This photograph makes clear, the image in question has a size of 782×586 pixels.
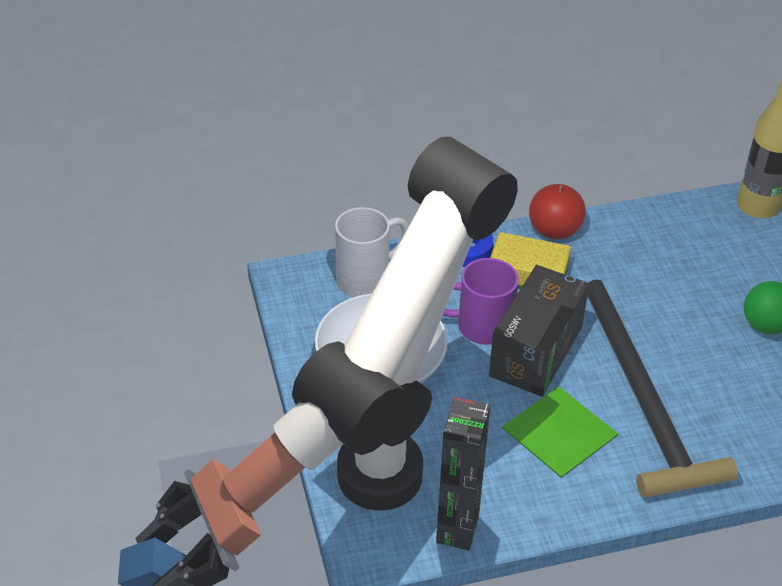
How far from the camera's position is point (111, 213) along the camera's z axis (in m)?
3.177

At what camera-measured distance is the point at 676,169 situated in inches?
130.91

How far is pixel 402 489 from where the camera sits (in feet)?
4.739

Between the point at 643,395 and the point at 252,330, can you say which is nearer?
the point at 643,395

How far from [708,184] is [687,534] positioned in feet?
6.378

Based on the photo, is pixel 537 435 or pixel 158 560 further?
pixel 537 435

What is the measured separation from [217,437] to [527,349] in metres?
1.287

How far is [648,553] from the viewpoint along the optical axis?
99.06 inches

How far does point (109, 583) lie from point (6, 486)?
1.056ft

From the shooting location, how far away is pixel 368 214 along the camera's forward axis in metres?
1.680

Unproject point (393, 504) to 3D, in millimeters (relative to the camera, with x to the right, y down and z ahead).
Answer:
(2, 232, 1454)

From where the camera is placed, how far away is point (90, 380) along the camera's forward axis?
2802 mm

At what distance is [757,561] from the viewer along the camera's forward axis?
2.507m

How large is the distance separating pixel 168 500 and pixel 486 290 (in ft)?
1.837

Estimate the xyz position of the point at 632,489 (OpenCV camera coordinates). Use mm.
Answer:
(271, 221, 1488)

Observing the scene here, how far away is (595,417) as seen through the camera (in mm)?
1559

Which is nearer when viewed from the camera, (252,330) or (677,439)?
(677,439)
